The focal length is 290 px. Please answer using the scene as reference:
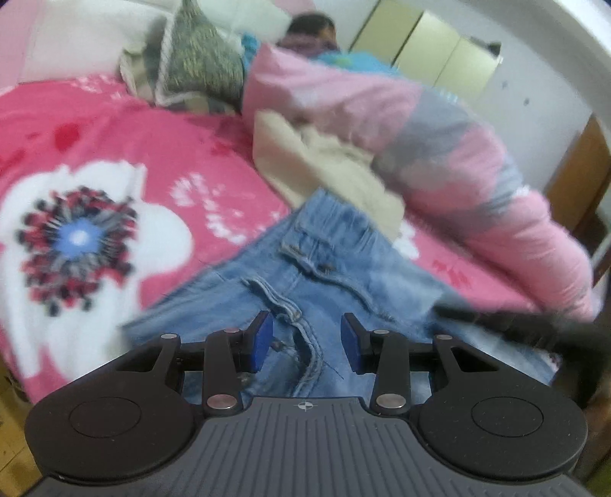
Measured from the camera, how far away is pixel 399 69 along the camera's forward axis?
5.670 ft

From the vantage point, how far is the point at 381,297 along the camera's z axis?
0.923 ft

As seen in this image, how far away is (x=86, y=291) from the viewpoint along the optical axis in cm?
14.6

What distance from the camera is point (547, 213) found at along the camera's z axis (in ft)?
1.967

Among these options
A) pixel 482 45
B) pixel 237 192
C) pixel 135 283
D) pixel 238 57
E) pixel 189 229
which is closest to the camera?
pixel 135 283

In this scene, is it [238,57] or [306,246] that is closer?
[306,246]

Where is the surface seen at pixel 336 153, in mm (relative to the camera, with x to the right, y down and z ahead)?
(50, -169, 471)

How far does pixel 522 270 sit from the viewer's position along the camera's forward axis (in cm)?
65.8

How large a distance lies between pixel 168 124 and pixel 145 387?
46.8cm

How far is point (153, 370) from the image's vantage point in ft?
0.225

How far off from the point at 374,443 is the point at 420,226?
0.683 meters

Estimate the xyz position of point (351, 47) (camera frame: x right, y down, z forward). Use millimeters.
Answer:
(339, -1580, 1800)

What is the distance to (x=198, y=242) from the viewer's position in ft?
0.790

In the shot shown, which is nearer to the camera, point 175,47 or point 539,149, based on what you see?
point 175,47

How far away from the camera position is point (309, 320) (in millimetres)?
204

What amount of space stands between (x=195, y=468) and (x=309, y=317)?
170 millimetres

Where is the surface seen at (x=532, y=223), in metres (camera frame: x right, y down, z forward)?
(0.594, -0.075, 0.580)

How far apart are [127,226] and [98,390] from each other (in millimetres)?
164

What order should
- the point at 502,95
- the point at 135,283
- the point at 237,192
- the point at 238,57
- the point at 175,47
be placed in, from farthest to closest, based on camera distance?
the point at 502,95
the point at 238,57
the point at 175,47
the point at 237,192
the point at 135,283

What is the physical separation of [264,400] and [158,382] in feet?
0.098

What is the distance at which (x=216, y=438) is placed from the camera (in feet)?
0.159

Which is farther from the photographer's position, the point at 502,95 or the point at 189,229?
the point at 502,95

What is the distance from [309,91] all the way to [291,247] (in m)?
0.332
